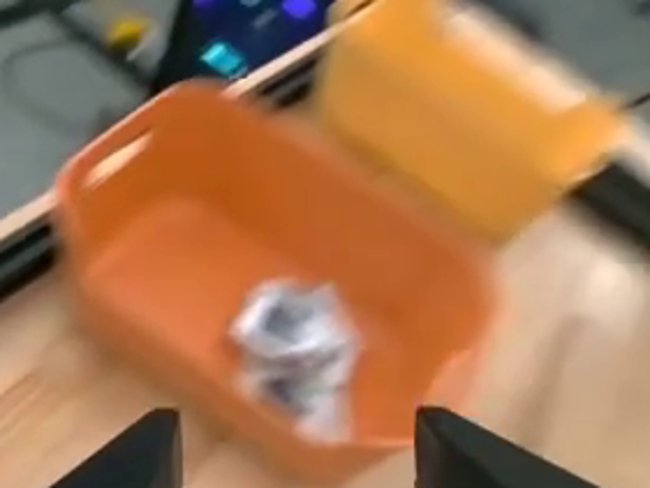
The offset in depth of the spot at pixel 207,79 relative to the orange bin seen at 183,230 is 0.967m.
The camera depth at the spot at pixel 512,93 is 0.614m.
The z-distance from the camera to the spot at pixel 121,8 is 2.025m.
From the lens, the spot at pixel 31,350 is about 0.347m away.
From the lens, the spot at pixel 239,144 is about 0.419m away.
The straight-line distance between the orange bin seen at 183,230 and the spot at pixel 512,93 is 0.308m.
The spot at pixel 514,396 sits 0.460m from the camera.
The camera is separated from the spot at pixel 105,267 by 0.389m.
